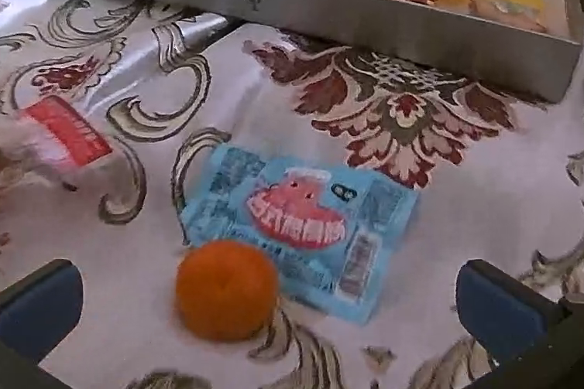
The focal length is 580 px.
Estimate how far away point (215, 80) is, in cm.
28.8
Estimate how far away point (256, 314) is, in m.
0.20
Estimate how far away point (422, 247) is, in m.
0.23
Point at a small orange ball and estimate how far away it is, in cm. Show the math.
Location: (225, 281)
Edge pixels: (176, 290), (278, 290)
Span in pixels = 278 - 176 = 102 px
Actual span ~ 3.6 cm
Depth = focal length * actual span / span in pixels = 580 * 3.6 / 102 = 20.5 cm
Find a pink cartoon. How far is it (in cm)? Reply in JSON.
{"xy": [286, 212], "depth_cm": 23.6}
